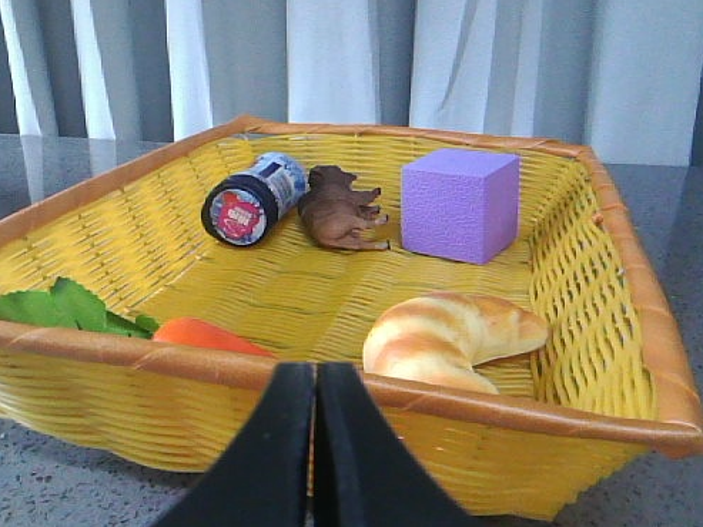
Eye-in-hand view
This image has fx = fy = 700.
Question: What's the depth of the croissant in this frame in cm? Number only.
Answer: 30.6

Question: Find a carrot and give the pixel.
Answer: (211, 335)

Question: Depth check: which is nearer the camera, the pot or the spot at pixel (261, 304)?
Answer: No pot visible

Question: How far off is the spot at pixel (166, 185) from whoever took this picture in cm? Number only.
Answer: 45.1

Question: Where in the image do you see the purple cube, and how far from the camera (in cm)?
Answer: (461, 204), 45.4 centimetres

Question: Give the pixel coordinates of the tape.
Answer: No tape in this image

